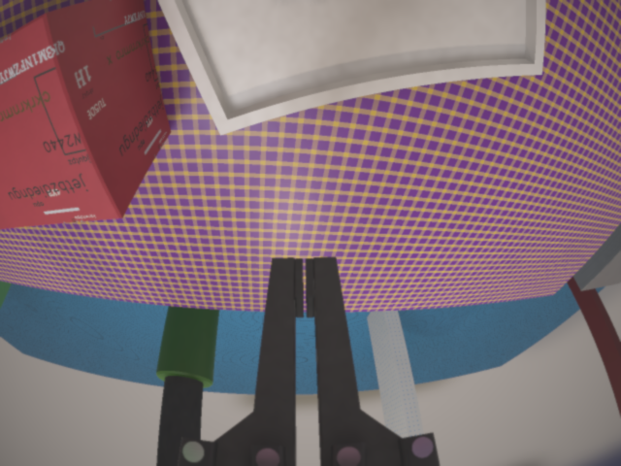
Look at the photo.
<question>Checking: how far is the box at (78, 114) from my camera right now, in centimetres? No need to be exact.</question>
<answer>6</answer>
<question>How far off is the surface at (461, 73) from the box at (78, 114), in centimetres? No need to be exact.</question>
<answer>14</answer>
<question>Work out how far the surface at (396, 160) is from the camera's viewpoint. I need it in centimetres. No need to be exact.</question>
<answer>15</answer>
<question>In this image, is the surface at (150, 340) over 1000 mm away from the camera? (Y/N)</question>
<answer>Y.</answer>
